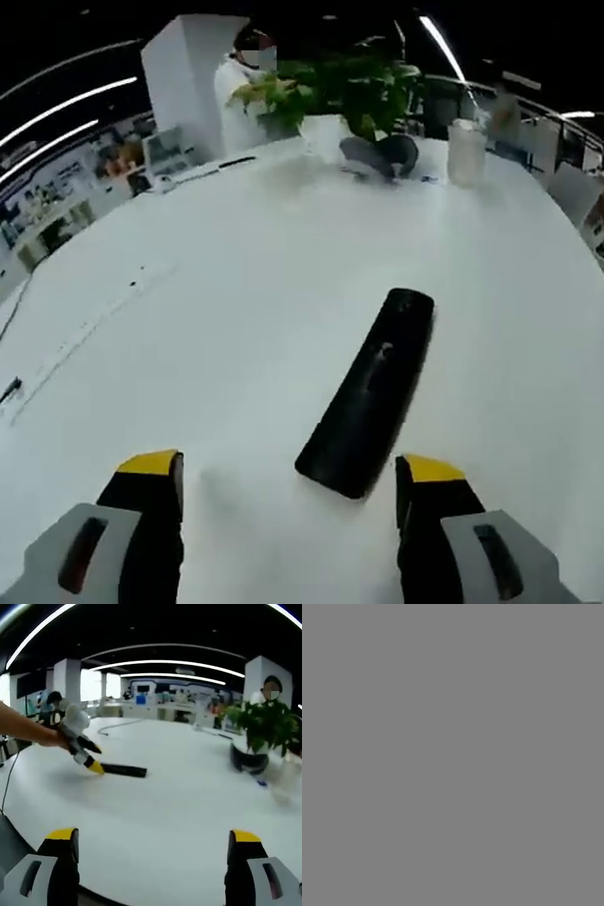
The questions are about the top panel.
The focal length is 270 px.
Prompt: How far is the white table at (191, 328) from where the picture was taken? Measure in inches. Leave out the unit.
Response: 8.3

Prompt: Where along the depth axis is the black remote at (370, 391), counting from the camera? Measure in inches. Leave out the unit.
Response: 5.5

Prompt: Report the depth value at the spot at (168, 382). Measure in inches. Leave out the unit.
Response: 6.8

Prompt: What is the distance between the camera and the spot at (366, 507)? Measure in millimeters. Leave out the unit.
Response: 103

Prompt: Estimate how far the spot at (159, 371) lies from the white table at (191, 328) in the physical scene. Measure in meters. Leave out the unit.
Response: 0.047

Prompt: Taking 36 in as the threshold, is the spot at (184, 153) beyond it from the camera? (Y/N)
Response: Y

